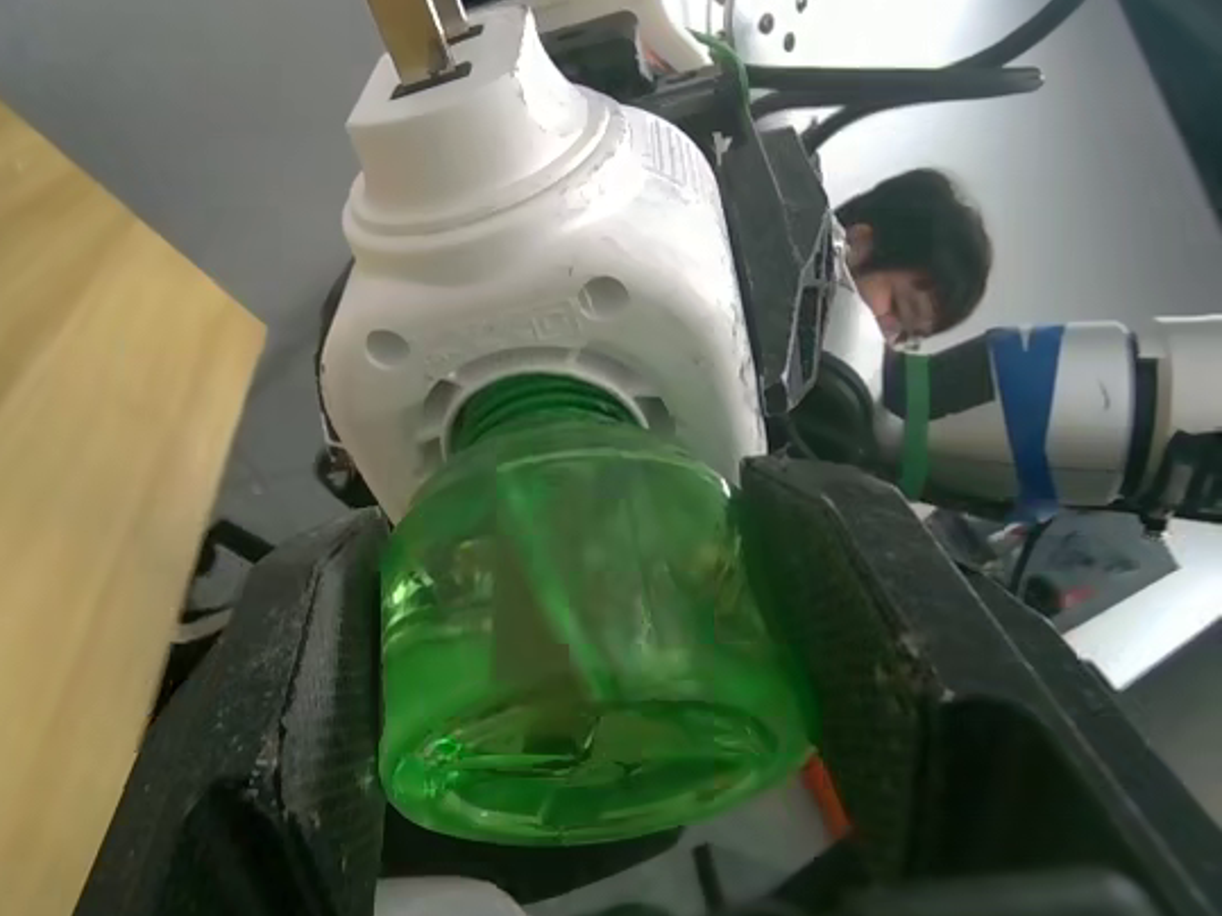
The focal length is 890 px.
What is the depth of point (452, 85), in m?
0.100
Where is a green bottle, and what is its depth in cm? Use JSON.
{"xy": [590, 679], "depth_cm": 7.9}
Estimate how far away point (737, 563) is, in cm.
9.0
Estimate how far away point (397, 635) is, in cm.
8.8
